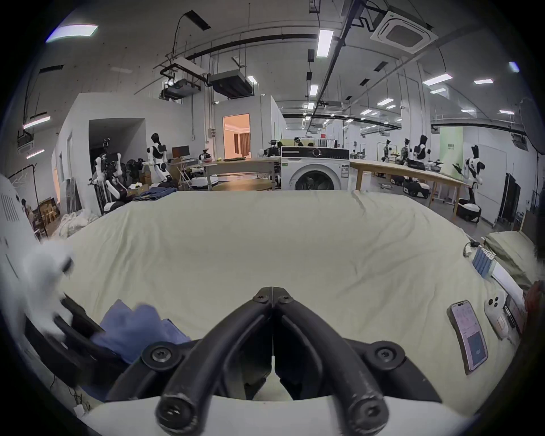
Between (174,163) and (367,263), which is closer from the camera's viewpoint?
(367,263)

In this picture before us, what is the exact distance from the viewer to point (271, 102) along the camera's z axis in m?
5.283

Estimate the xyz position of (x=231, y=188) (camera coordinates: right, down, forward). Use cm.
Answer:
(-45.7, -32.4, 173.4)

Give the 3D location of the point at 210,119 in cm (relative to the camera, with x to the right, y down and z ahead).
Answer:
(-244.7, -391.1, 530.5)

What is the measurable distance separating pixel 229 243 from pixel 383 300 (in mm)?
385

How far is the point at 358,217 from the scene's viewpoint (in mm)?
551

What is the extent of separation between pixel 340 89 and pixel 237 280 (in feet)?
31.639

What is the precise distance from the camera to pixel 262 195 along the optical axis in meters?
0.862

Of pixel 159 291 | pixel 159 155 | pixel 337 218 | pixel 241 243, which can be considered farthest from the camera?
pixel 159 155

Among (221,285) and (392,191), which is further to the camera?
(392,191)

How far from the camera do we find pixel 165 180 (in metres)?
3.176

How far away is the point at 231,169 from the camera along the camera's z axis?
1.543 meters

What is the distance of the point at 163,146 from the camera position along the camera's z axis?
3.008 meters

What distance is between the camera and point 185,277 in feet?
0.983

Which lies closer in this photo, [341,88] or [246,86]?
[246,86]

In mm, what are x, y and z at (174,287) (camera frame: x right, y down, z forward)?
(-197, 140, 268)

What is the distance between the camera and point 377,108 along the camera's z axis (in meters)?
5.613

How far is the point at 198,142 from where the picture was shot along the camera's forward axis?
532.0cm

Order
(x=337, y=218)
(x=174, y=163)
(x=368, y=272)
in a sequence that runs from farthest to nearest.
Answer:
1. (x=174, y=163)
2. (x=337, y=218)
3. (x=368, y=272)

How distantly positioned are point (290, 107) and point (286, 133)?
1.501 meters

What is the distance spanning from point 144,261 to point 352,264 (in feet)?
1.712

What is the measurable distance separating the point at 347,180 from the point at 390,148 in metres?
5.727

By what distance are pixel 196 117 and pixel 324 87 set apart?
206.64 inches
